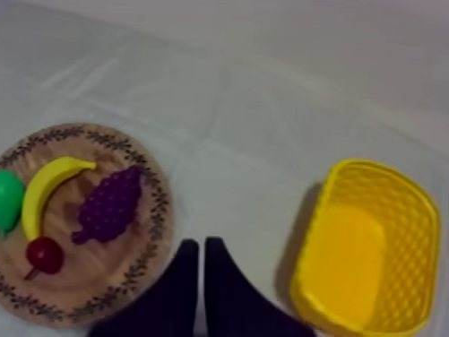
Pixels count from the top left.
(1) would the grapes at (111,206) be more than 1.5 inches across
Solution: Yes
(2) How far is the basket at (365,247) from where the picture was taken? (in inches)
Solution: 18.4 inches
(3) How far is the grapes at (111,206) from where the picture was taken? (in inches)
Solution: 16.1 inches
